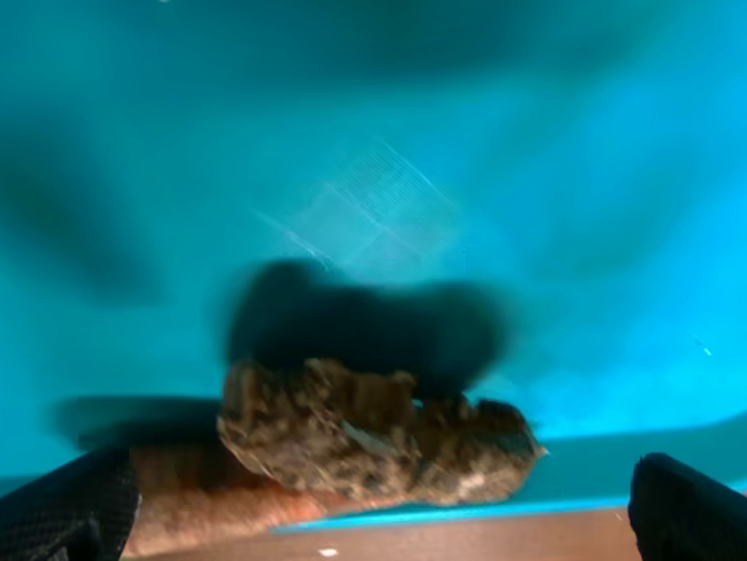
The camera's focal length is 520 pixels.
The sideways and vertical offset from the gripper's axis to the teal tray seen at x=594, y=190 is 4.2 cm right and 4.5 cm up.
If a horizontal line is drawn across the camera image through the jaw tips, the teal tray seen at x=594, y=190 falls above it.
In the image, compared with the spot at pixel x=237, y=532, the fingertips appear higher.
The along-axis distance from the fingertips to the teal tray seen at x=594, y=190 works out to 2.9 cm.
